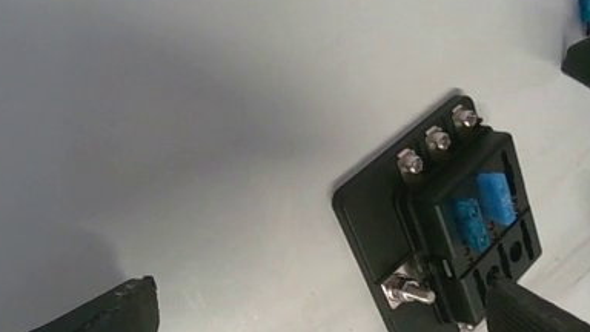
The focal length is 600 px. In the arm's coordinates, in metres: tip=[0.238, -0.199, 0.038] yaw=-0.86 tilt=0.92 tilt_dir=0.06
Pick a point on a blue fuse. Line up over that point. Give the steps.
Blue fuse: at (493, 186)
Where the gripper would land: (233, 259)
Offset right in the picture ≈ 0.083 m
Offset up in the picture ≈ 0.017 m
Picture right, in the arm's axes = (cos(yaw), sin(yaw)) = (cos(-0.86), sin(-0.86)) = (0.652, -0.758)
Picture up, in the arm's axes = (-sin(yaw), cos(yaw)) = (0.758, 0.652)
Move = offset right × picture right + offset up × picture up = 0.083 × (0.652, -0.758) + 0.017 × (0.758, 0.652) = (0.067, -0.052) m
Goal = tip + move = (0.238, -0.199) + (0.067, -0.052) = (0.305, -0.251) m
Distance to move = √(0.067² + (-0.052)²) = 0.085 m
Lined up to begin with (within 0.02 m)? 0.085 ≥ 0.02, so no
